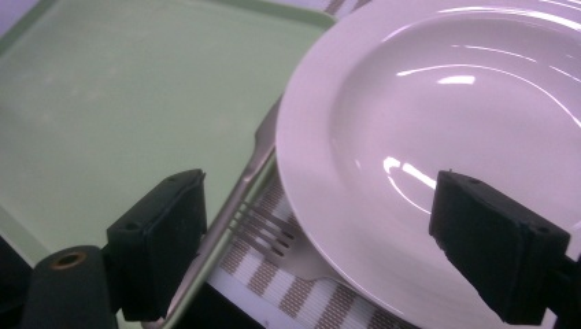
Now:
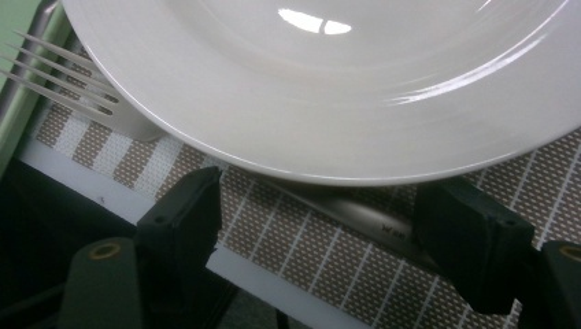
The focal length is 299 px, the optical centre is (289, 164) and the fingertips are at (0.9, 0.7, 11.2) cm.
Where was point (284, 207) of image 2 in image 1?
out of view
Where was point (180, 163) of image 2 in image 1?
[334, 302]
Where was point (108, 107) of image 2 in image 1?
[281, 250]
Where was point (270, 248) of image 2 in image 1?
out of view
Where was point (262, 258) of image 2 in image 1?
out of view
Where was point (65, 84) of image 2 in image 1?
[249, 226]
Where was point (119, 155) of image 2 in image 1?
[285, 288]
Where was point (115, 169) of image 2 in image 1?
[282, 299]
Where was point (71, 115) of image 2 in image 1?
[249, 251]
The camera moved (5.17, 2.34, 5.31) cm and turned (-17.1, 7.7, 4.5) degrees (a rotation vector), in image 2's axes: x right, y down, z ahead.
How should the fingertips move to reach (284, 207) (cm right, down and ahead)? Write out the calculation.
In image 1: out of view, so can't triangulate
Depth ≈ 11.8 cm
Right of the camera = (x - centre x) · depth / focal length = (284 - 289) · 11.8 / 299 = -0.2 cm
Down from the camera = (y - centre y) · depth / focal length = (207 - 164) · 11.8 / 299 = 1.7 cm
Offset = (right, down, depth) - fingertips = (-0.2, 1.7, 11.8) - (0.9, 0.7, 11.2) = (-1.1, 1.0, 0.6) cm
Is that point where the fingertips would close? maybe
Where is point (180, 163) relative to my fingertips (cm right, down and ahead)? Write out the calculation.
In image 1: (334, 302)
Lens distortion: small
With the camera's turn undone = (334, 302) rotated by (17.1, -7.7, -4.5) degrees = (298, 201)
Disparity in x = 298 - 180 = 118 px
Pixels from centre = 298 - 289 = 9 px
Depth = (focal length · move right - pixels from centre · move ahead) / disparity = (299 · 5.17 - 9 · 5.31) / 118 = (1545.83 - 47.79) / 118 = 1498.04 / 118 = 12.7 cm
Right of the camera = (x - centre x) · depth / focal length = (180 - 289) · 12.7 / 299 = -4.6 cm
Down from the camera = (y - centre y) · depth / focal length = (163 - 164) · 12.7 / 299 = 0.0 cm
Offset = (right, down, depth) - fingertips = (-4.6, 0.0, 12.7) - (0.9, 0.7, 11.2) = (-5.5, -0.7, 1.5) cm
Is that point where the fingertips would close? no
